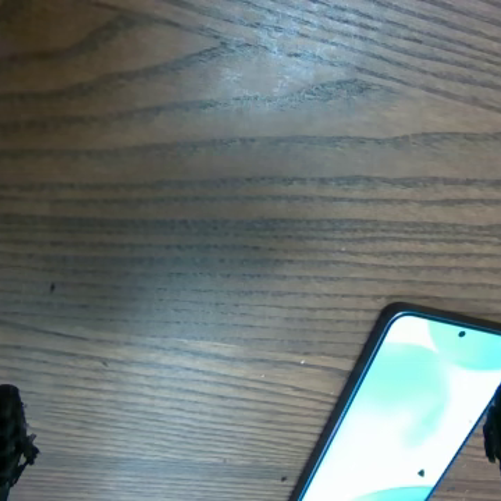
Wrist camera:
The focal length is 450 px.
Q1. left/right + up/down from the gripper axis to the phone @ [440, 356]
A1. 3.6 in to the right / 2.5 in down.

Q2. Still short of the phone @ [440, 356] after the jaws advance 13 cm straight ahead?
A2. No.

